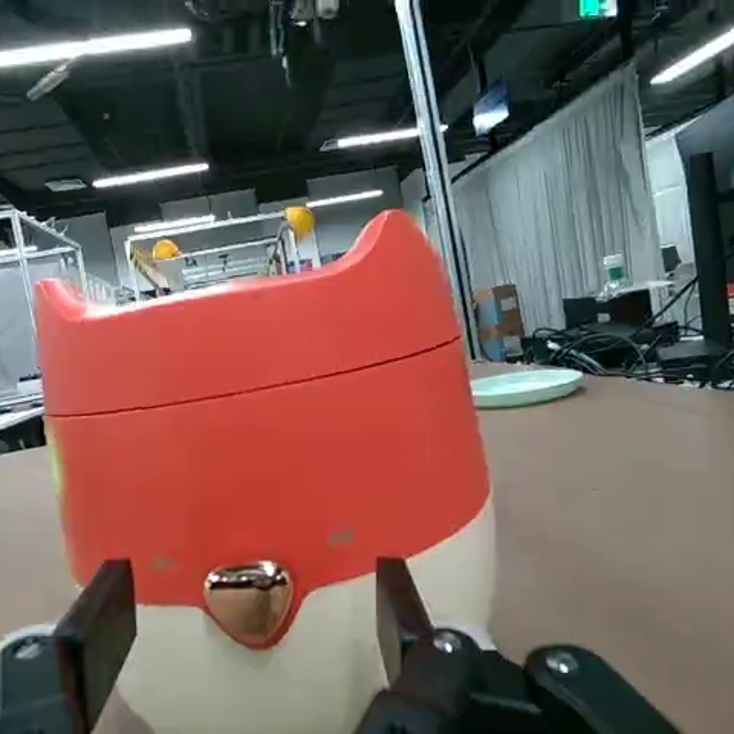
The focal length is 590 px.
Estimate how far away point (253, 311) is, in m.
0.17
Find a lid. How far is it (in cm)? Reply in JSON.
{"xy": [257, 346], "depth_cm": 17.0}
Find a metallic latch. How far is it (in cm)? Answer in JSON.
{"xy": [250, 600], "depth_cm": 16.9}
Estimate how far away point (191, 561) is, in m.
0.18
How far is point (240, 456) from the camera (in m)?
0.17
